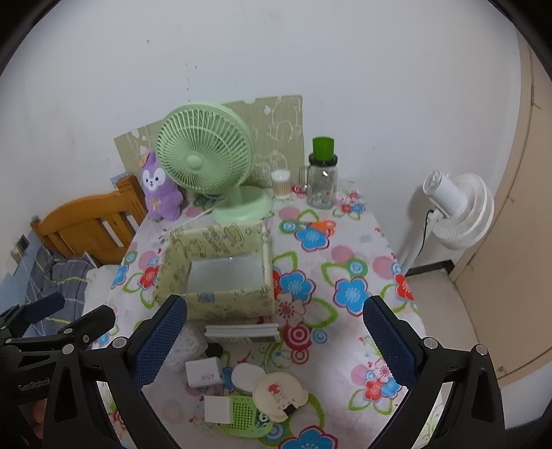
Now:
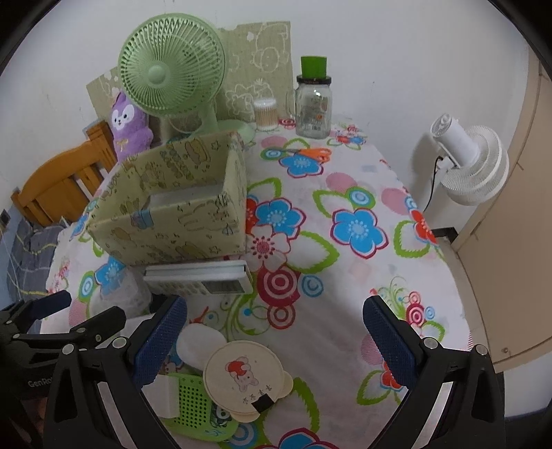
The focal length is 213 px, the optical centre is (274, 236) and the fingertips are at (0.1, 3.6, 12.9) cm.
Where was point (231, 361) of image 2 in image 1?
[271, 385]
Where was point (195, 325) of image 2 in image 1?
[243, 364]
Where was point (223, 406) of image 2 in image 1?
[265, 412]
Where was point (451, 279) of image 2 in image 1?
[421, 326]
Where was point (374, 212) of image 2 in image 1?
[365, 279]
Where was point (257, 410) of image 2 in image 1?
[286, 413]
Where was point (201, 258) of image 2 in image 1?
[243, 318]
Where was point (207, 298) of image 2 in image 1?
[249, 345]
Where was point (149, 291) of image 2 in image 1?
[205, 341]
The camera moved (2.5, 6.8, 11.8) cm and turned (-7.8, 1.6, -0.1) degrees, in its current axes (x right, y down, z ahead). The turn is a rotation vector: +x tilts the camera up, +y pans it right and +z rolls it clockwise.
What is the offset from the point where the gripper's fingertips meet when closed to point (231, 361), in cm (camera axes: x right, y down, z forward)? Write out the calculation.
Match in image 1: (271, 385)
Lens distortion: too large to triangulate
Depth by eye ≈ 16.6 cm
Right of the camera ≈ -3.8 cm
Down from the camera ≈ 11.3 cm
From the fingertips = (right, down, depth) − fingertips = (-3.8, 11.3, 16.6) − (0.1, 3.6, 12.9) = (-3.9, 7.7, 3.7) cm
Would closing now pinch that exact spot? no
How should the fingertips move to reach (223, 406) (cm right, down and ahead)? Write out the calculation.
Match in image 1: (265, 412)
Lens distortion: too large to triangulate
Depth by eye ≈ 14.0 cm
Right of the camera ≈ -4.5 cm
Down from the camera ≈ 15.0 cm
From the fingertips = (right, down, depth) − fingertips = (-4.5, 15.0, 14.0) − (0.1, 3.6, 12.9) = (-4.6, 11.4, 1.1) cm
Would closing now pinch that exact spot? no
